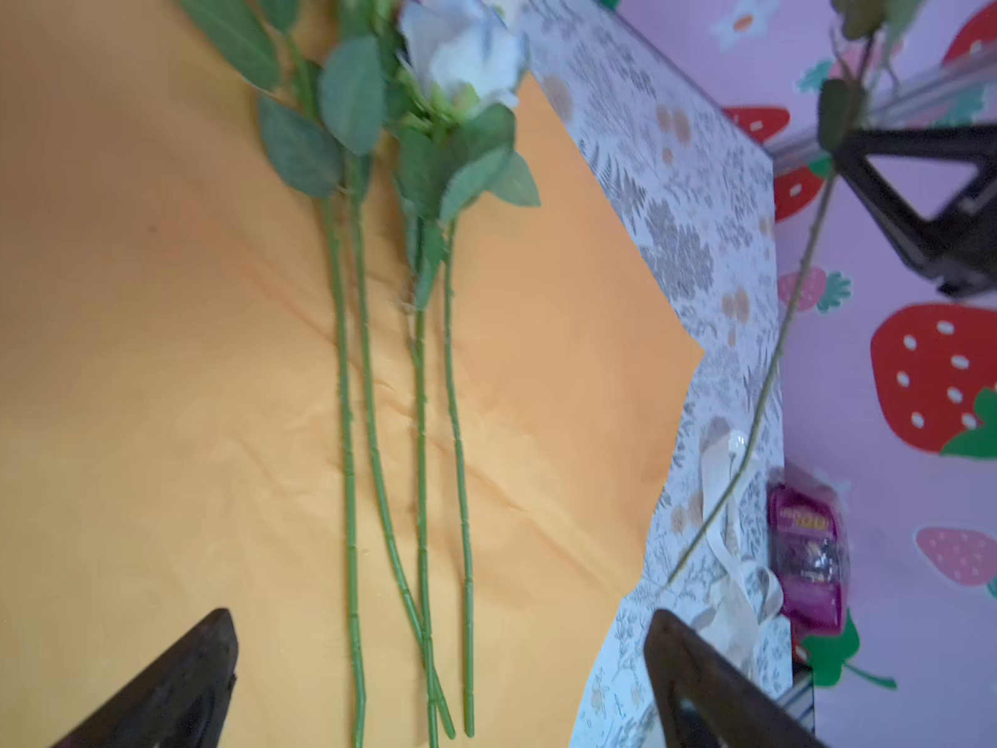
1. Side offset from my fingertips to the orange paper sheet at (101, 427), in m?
left: 0.149
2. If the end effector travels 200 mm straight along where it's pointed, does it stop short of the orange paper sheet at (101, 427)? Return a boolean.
False
